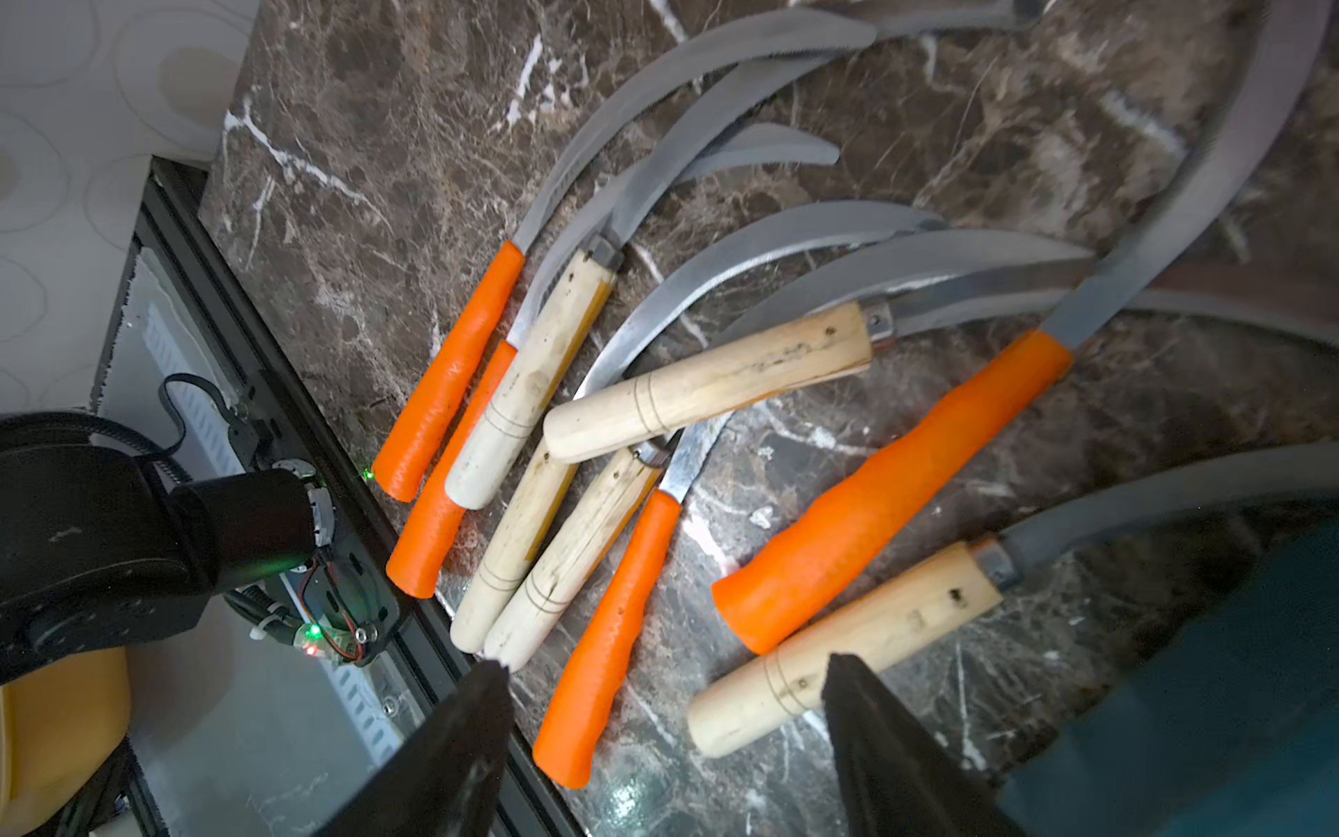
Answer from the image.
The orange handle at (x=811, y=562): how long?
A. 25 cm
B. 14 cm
B. 14 cm
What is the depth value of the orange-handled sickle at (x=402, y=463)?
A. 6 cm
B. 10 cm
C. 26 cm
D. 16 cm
C. 26 cm
